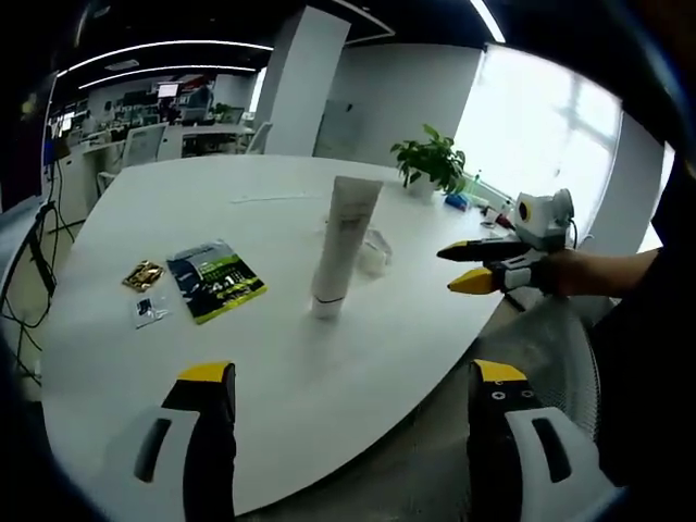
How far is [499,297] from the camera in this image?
0.484m

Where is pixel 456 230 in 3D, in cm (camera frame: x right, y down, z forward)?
(40.0, -11.9, 81.8)

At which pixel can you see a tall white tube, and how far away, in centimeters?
[342, 246], 24.6 centimeters

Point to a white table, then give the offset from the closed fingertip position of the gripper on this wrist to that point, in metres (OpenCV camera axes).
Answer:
(163, 207), offset (-0.466, -0.184, 0.292)

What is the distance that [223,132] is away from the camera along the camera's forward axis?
185.5 cm

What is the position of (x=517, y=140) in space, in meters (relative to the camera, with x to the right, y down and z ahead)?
(1.707, -1.244, 1.680)

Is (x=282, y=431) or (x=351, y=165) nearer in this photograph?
(x=282, y=431)

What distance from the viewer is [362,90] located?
111.99 inches

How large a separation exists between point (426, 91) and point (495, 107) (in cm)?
91.6

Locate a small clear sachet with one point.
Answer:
[148, 312]

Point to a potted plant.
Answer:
(432, 163)

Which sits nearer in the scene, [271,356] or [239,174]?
[271,356]

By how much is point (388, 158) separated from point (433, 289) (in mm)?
2858

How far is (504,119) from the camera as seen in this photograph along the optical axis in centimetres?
170.0

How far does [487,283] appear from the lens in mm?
216

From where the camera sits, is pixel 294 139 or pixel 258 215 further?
pixel 294 139

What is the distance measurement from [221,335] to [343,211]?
203mm

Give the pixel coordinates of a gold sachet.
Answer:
(141, 274)

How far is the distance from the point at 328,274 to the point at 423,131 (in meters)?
2.846

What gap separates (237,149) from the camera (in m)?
2.621

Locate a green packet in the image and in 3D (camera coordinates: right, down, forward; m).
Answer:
[215, 281], at (-0.201, 0.030, 0.296)

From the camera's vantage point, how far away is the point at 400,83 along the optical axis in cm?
240.6

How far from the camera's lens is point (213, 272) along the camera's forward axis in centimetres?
30.7
